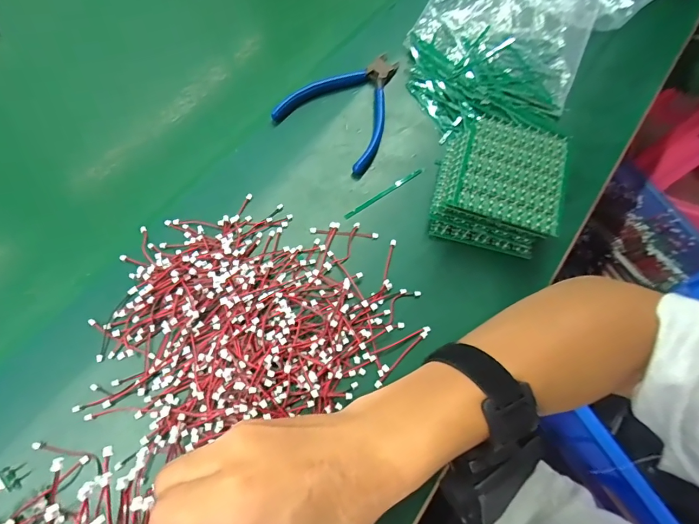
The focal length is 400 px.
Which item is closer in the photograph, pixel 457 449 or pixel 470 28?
pixel 457 449

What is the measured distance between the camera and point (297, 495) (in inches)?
6.75

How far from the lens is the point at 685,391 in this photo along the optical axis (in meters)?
0.237

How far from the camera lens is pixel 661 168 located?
4.200ft

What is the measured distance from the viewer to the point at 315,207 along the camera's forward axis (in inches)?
13.76

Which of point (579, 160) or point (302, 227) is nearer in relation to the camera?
point (302, 227)

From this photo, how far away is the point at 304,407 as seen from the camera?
283 millimetres

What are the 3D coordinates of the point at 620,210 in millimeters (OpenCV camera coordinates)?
(590, -112, 883)

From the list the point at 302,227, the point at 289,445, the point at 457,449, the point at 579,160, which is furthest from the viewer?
the point at 579,160

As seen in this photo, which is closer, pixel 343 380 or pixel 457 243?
pixel 343 380

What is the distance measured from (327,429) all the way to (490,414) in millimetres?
90

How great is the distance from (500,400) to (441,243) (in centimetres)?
15.8

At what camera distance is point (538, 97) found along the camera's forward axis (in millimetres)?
415

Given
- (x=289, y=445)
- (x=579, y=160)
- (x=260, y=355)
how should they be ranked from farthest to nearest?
(x=579, y=160) → (x=260, y=355) → (x=289, y=445)

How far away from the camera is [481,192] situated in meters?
0.311

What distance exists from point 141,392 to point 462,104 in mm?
383

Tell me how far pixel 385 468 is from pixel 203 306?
0.176 metres

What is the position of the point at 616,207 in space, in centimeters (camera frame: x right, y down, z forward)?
(58.0, -12.0, 88.3)

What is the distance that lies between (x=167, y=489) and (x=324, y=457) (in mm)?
74

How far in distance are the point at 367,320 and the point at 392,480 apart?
0.434 ft

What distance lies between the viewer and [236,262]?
1.032ft

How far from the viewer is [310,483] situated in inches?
6.97

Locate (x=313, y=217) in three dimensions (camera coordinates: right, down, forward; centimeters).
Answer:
(-3.2, -3.9, 34.5)
